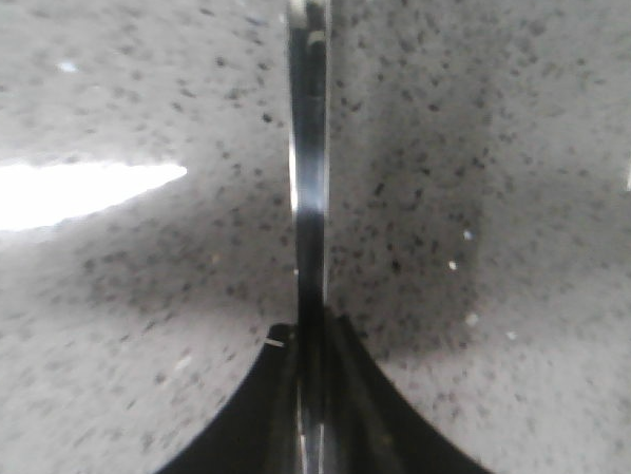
Input: Check whether the distance from the camera to the spot at <53, 185> exceeds 5.7 cm. Answer in JSON.
Output: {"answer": true}
Input: Say the depth of the spot at <32, 174>. Answer in cm. Answer in JSON.
Output: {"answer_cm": 11.1}
Input: From the viewpoint of this shot, is the spot at <501, 24> under 5.3 cm away? Answer in JSON.
Output: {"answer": false}
Input: Can you tell how far the spot at <450, 378> is from the camera in cm? Answer in JSON.
Output: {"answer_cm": 14.5}
Input: What's the depth of the spot at <110, 302> in this frame in cm? Answer in JSON.
Output: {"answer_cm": 12.4}
Input: Please report the distance between the lens and the spot at <609, 394>. Answer in cm. Answer in JSON.
Output: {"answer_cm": 15.4}
Input: the spot at <156, 202> further than 29 cm from cam
Answer in JSON.
Output: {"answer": false}
